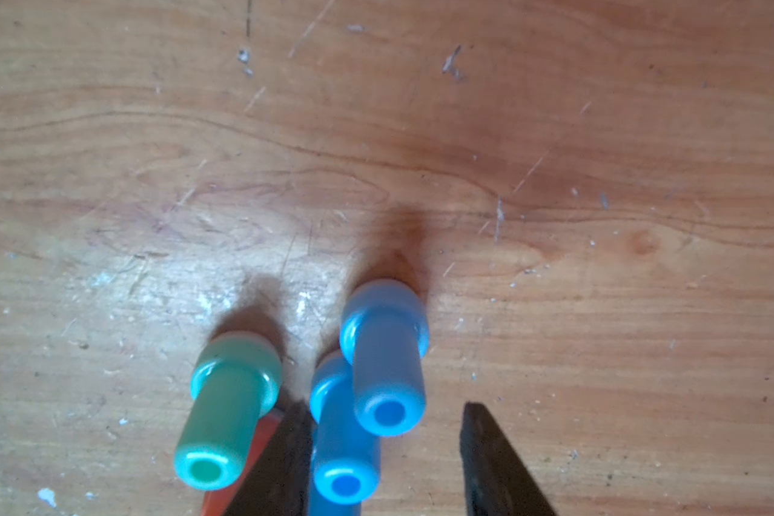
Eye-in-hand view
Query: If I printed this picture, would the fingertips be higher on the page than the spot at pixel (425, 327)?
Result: No.
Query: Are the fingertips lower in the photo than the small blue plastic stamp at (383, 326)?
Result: Yes.
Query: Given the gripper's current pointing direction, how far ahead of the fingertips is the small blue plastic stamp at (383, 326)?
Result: I'd say 20 millimetres.
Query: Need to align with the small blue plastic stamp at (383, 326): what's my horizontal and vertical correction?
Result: Slide 3 millimetres left and 11 millimetres up.
